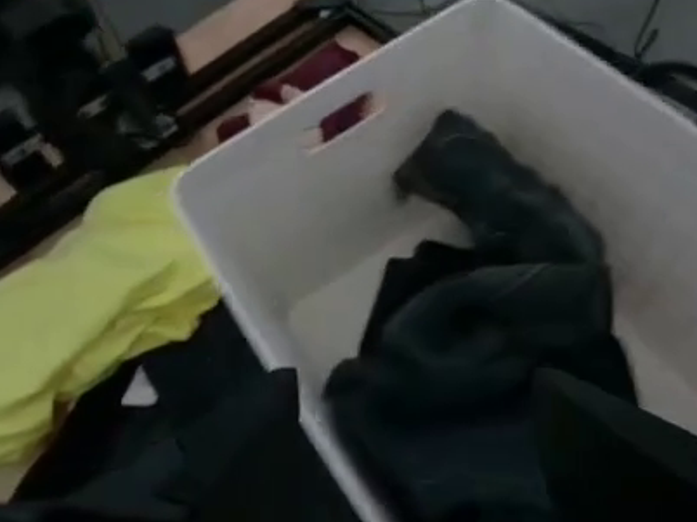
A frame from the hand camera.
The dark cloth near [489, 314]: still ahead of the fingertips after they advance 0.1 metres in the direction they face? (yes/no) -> yes
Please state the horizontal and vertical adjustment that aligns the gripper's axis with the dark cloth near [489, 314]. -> The gripper should go 0.075 metres to the right and 0.086 metres down.
